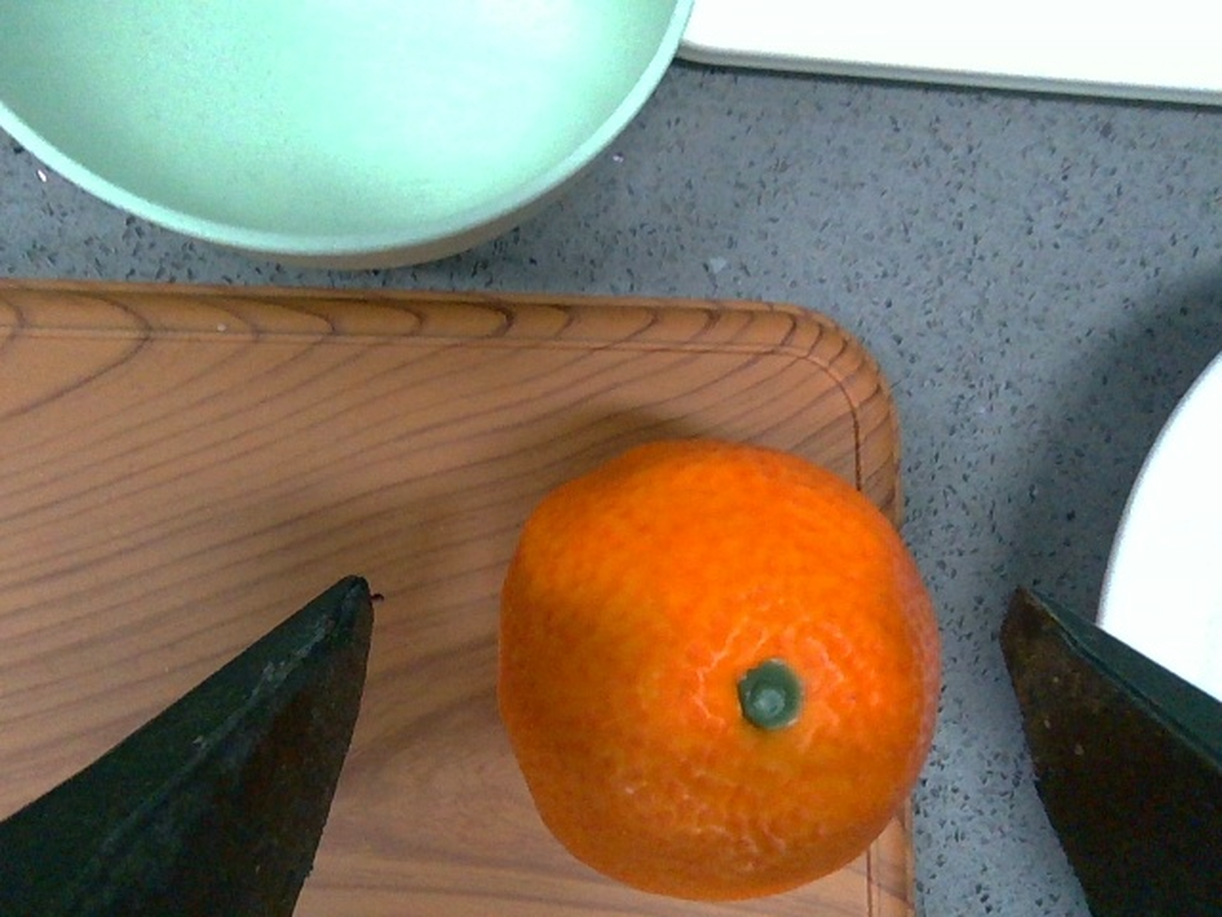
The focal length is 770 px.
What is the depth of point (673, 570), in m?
0.10
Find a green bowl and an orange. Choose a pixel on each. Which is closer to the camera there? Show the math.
Green bowl: pixel (323, 113), depth: about 17.2 cm
Orange: pixel (715, 669), depth: about 9.8 cm
Depths: 9.8 < 17.2
Answer: orange
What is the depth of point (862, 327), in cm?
19.2
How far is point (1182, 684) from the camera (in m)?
0.08
